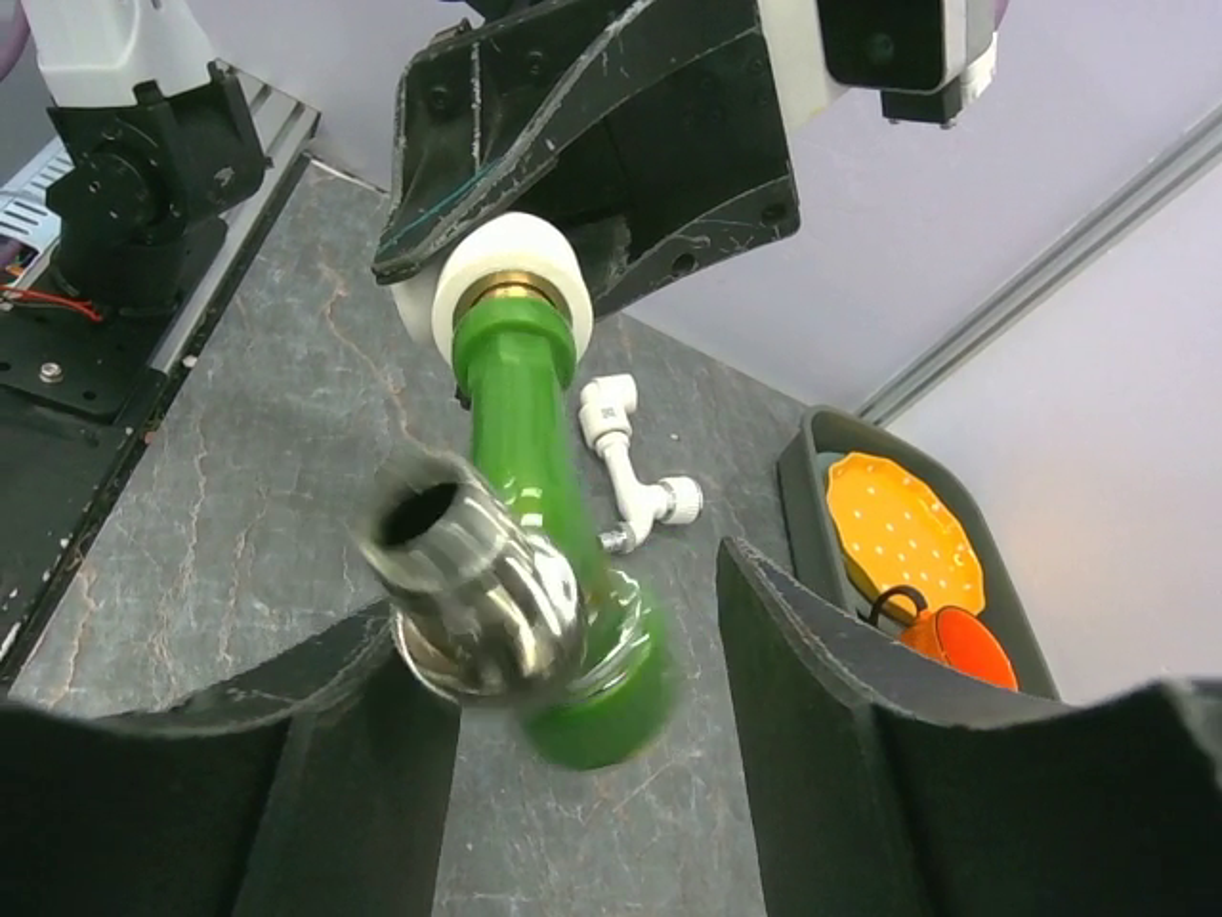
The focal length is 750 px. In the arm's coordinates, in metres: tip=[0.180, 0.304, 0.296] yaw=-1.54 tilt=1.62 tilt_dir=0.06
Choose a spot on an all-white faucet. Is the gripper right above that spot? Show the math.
All-white faucet: at (625, 470)
Where the gripper would land: (245, 889)
Error right in the picture ~ 0.183 m
Error up in the picture ~ 0.310 m
Picture right, in the arm's axes = (cos(yaw), sin(yaw)) = (cos(-1.54), sin(-1.54)) = (0.031, -1.000)
Picture up, in the arm's axes = (-sin(yaw), cos(yaw)) = (1.000, 0.031)
Move = error right * picture right + error up * picture up = 0.183 * (0.031, -1.000) + 0.310 * (1.000, 0.031) = (0.316, -0.173) m
New position = tip + move = (0.180, 0.304) + (0.316, -0.173) = (0.496, 0.131) m
Distance to move = sqrt(0.316**2 + (-0.173)**2) = 0.360 m
Lined up (within 0.02 m)? 0.360 >= 0.02, so no
